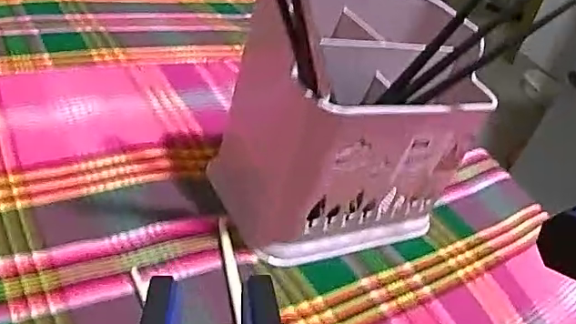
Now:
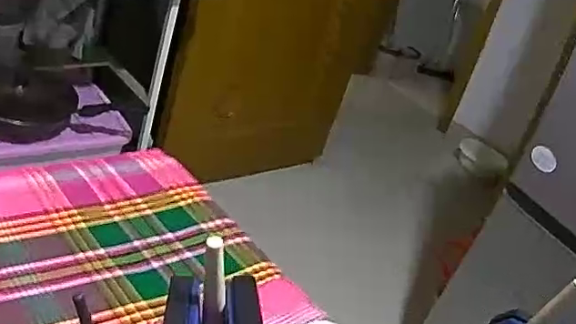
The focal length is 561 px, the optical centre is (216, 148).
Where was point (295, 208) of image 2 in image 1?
hidden
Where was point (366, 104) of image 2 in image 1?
hidden
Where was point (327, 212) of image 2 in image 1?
hidden
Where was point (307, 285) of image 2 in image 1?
hidden
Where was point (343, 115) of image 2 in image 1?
hidden
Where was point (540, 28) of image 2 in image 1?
out of view
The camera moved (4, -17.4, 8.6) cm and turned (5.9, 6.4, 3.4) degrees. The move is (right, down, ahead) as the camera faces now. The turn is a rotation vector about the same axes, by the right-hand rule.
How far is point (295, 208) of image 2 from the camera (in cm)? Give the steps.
Same point in image 1: hidden, so can't triangulate
Depth ≈ 197.7 cm
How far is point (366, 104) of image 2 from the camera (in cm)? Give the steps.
Same point in image 1: hidden, so can't triangulate
Depth ≈ 304.0 cm
